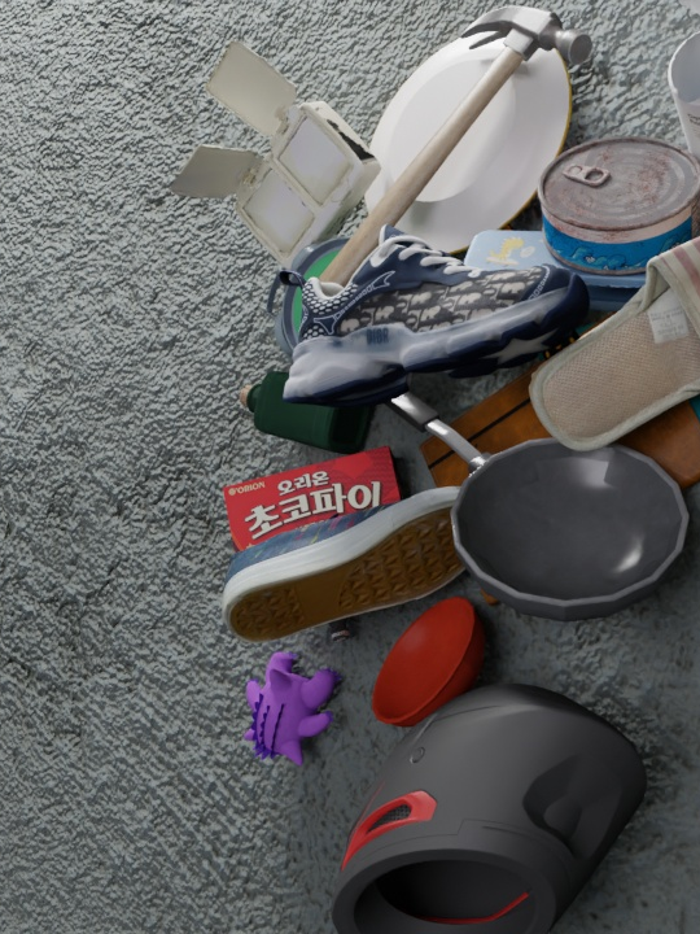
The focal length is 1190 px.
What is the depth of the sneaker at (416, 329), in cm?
93.3
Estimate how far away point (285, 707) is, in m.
1.045
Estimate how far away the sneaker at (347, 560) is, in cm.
99.9
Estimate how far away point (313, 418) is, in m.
1.085
